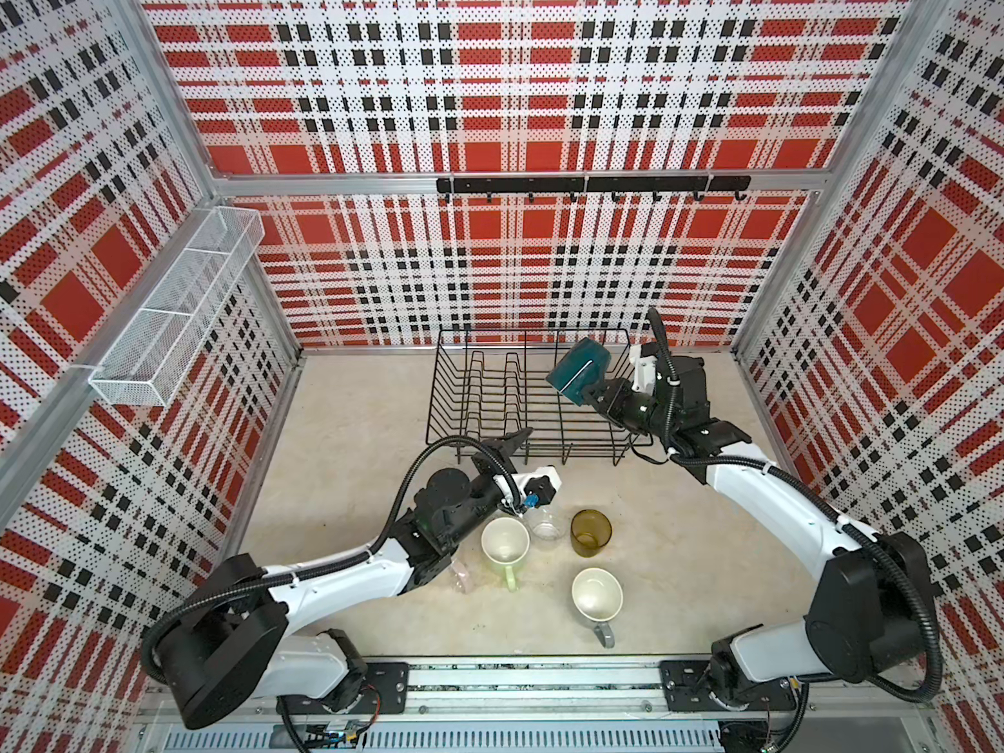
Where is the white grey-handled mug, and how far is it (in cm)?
(597, 594), 85.1 cm
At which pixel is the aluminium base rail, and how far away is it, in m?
(460, 709), 0.746 m
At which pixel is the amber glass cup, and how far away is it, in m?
(591, 531), 0.901 m
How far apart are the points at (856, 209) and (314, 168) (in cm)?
102.3
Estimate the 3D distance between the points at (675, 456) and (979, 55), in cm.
70.0
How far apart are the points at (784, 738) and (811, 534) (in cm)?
44.6
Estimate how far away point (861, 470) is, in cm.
86.9
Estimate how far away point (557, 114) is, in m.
0.83
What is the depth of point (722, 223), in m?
1.00
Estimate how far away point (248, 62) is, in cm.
77.3
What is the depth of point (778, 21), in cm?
73.1
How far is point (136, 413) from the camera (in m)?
0.74
